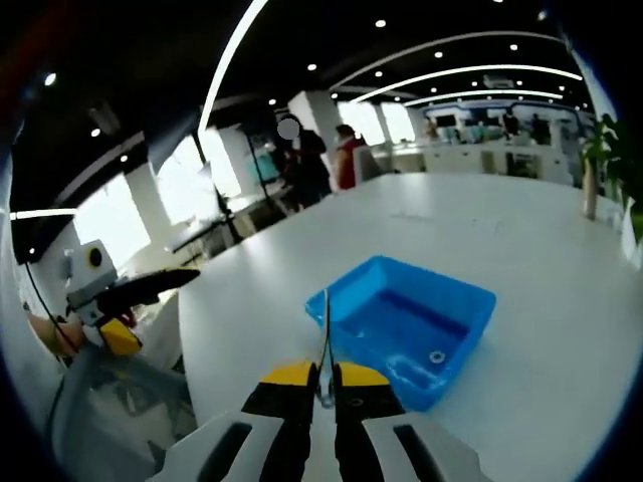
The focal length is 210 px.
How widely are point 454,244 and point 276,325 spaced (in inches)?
13.24

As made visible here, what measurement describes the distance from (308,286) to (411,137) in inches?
256.53

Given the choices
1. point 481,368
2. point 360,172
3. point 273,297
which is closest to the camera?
point 481,368

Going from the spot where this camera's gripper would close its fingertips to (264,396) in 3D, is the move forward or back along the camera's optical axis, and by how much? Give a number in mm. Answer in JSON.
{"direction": "back", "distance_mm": 61}

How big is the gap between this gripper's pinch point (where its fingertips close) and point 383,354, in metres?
0.103

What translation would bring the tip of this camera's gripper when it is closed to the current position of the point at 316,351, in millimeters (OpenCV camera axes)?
(-12, 50, 110)

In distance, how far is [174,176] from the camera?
3.074 metres

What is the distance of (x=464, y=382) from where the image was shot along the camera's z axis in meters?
0.139

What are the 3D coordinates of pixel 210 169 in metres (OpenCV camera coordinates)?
(-0.451, -0.352, 0.706)

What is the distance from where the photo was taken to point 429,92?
3888 millimetres

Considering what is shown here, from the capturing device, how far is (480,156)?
66.21 inches

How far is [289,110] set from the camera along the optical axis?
3822 mm

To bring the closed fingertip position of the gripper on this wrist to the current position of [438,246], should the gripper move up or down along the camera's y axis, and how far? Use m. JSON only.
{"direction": "up", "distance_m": 0.082}

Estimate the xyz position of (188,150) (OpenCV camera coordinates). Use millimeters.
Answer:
(-2590, -2059, 3072)

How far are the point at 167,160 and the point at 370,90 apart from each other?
486.4cm

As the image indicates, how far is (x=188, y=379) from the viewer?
23.0cm

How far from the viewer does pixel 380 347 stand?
0.210 meters

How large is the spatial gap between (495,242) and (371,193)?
602 mm

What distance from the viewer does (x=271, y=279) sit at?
0.434m

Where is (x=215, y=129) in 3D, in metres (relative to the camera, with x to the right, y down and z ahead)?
(-2.167, -2.575, 3.273)

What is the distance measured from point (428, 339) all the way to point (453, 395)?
0.072 meters

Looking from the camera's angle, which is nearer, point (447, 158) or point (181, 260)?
point (447, 158)

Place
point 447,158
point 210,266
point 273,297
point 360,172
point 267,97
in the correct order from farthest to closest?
1. point 267,97
2. point 447,158
3. point 360,172
4. point 210,266
5. point 273,297

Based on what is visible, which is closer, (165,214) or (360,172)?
(360,172)

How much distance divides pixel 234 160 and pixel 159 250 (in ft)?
7.676

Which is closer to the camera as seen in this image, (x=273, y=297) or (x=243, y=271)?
(x=273, y=297)

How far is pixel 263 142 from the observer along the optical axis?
1.722 metres
